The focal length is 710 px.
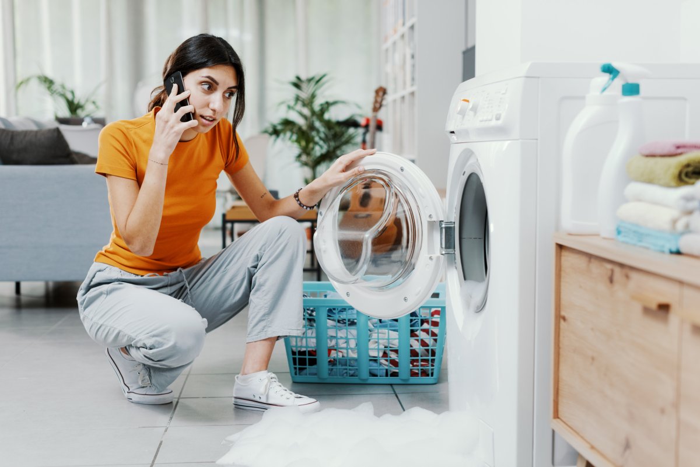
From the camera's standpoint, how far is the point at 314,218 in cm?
365

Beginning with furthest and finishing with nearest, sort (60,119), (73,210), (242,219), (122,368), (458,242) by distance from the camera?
(60,119) → (242,219) → (73,210) → (122,368) → (458,242)

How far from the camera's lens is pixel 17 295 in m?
3.43

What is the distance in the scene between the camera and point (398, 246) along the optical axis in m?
1.80

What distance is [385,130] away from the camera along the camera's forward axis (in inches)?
229

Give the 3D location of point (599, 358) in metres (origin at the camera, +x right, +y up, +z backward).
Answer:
(0.38, -0.19, -1.07)

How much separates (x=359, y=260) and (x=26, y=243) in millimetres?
1735

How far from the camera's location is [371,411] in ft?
5.58

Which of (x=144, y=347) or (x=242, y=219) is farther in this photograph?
(x=242, y=219)

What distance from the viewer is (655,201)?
100 centimetres

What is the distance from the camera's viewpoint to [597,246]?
3.46ft

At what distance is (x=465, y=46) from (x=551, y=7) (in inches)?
98.3

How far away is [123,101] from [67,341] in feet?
15.0

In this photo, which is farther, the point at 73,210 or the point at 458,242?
the point at 73,210

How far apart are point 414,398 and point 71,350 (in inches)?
48.6

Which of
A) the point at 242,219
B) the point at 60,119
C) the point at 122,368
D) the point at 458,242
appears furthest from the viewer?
the point at 60,119

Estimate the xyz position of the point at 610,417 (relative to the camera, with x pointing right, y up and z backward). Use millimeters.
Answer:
(383, -270, -1047)

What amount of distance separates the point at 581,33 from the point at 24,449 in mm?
1519

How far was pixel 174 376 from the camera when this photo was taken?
1.84 meters

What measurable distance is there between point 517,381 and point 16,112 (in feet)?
21.0

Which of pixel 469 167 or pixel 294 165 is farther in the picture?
pixel 294 165

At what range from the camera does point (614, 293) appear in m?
1.02

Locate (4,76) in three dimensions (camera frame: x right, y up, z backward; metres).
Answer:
(-3.15, 1.43, -6.48)
